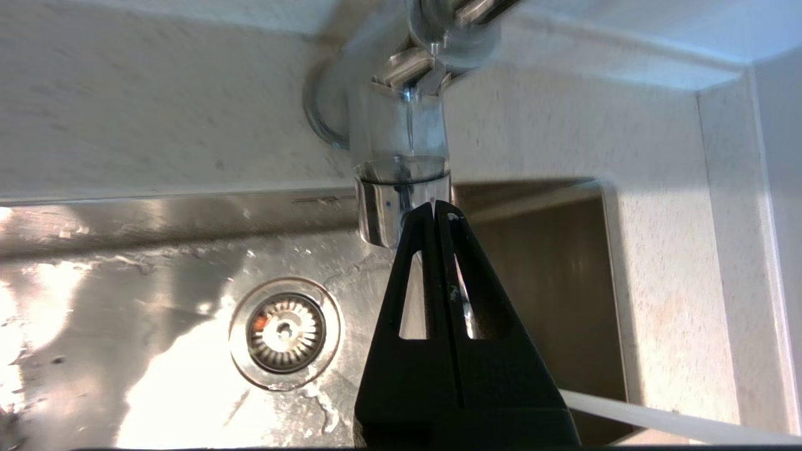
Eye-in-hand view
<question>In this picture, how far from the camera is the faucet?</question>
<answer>5.1 in</answer>
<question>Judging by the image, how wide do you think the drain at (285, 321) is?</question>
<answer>4.5 in</answer>
